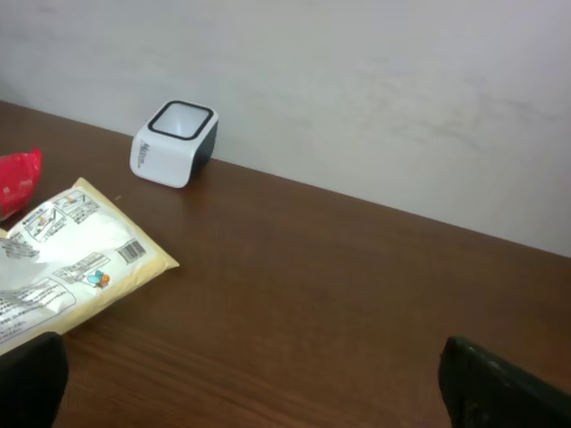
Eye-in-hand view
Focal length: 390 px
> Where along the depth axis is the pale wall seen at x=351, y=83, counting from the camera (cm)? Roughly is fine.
56cm
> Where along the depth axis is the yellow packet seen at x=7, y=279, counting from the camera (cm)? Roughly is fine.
25cm
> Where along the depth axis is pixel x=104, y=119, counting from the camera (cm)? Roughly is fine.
65cm
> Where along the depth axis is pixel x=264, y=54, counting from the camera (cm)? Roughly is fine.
56cm
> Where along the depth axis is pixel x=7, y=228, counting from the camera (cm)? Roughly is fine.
37cm
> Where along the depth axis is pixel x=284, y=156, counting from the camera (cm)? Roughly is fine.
62cm
